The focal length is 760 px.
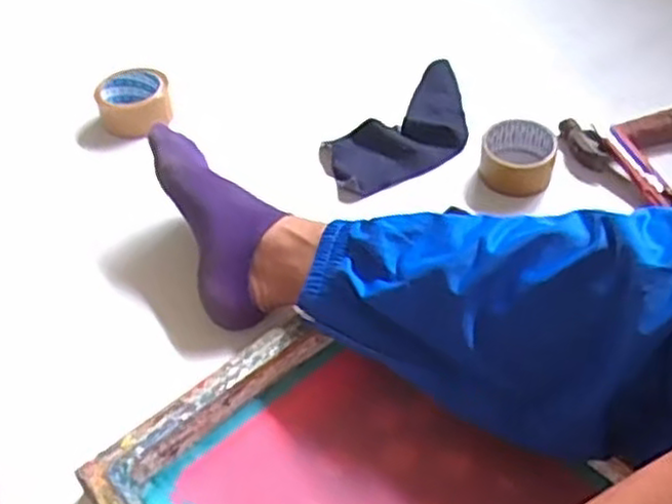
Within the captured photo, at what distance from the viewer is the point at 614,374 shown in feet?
1.769

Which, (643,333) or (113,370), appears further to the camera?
(113,370)

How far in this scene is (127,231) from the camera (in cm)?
83.6

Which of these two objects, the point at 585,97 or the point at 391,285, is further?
the point at 585,97

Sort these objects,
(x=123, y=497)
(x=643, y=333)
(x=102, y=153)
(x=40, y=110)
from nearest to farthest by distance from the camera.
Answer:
(x=643, y=333) < (x=123, y=497) < (x=102, y=153) < (x=40, y=110)

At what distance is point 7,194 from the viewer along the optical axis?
0.893 meters

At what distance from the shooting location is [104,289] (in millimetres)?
792

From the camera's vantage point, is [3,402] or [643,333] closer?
[643,333]

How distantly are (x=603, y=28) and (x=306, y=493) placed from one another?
73.4cm

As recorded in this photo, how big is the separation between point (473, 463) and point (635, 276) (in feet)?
0.736

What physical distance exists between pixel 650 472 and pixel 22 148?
2.714ft

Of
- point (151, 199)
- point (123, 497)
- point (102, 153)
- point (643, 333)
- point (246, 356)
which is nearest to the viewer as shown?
point (643, 333)

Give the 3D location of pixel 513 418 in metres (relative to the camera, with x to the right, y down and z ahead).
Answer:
(0.141, 0.132, 0.602)

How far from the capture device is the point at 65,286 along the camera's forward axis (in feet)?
2.638

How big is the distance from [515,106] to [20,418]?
787 mm

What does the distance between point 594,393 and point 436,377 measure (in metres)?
0.126

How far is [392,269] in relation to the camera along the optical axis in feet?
2.101

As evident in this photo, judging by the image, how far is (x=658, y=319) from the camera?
506 millimetres

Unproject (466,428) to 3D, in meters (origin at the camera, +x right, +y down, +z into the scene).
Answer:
(0.113, 0.154, 0.659)

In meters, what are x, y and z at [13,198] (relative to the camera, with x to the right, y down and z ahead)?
(-0.378, -0.063, 0.891)

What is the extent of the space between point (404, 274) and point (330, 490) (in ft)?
0.629

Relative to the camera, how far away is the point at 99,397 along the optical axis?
0.717 meters

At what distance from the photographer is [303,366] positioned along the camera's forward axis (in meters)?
0.698
